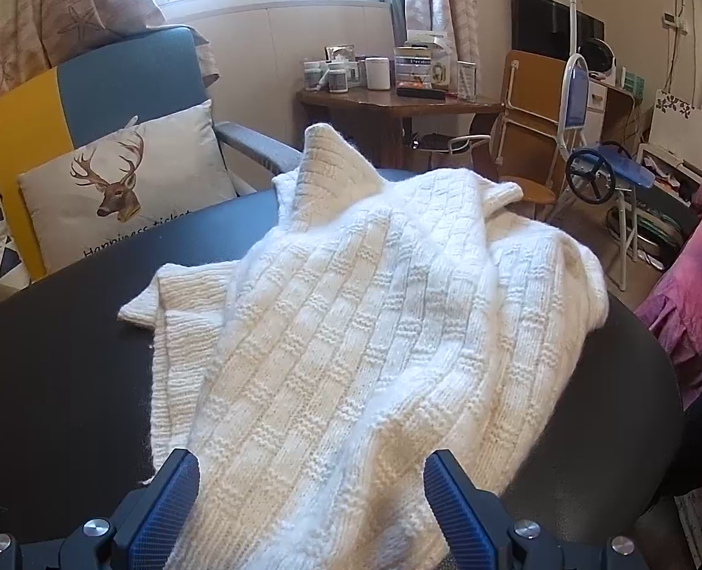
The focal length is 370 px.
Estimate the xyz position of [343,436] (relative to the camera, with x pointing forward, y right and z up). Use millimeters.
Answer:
(173, -3, -75)

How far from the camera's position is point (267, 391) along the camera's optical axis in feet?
0.576

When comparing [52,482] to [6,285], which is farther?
[6,285]

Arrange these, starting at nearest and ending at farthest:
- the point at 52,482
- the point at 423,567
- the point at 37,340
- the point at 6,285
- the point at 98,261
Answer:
the point at 423,567, the point at 52,482, the point at 37,340, the point at 98,261, the point at 6,285

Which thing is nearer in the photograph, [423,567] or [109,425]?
[423,567]

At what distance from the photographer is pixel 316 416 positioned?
0.178 m

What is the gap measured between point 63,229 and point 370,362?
81.9 centimetres

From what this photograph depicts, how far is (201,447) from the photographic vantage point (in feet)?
0.480

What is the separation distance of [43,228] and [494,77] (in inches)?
82.17

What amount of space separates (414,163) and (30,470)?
111.7cm

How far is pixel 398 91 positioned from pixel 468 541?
1.196 metres

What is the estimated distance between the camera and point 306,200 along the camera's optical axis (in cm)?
37.0

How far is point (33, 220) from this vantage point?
25.39 inches

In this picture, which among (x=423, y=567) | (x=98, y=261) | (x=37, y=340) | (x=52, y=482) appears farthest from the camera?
(x=98, y=261)

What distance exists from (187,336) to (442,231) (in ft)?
0.716

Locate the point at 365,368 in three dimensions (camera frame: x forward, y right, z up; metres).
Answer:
(0.205, 0.008, -0.047)

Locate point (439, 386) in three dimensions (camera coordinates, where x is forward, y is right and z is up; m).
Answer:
(0.163, 0.042, -0.046)

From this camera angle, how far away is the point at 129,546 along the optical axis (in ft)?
0.175

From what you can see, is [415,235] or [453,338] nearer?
[453,338]

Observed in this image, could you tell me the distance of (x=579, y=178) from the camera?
1.137 m

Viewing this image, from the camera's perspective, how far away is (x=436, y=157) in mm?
1073

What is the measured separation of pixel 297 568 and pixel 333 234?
0.231m

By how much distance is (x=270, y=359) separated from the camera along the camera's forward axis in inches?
7.39
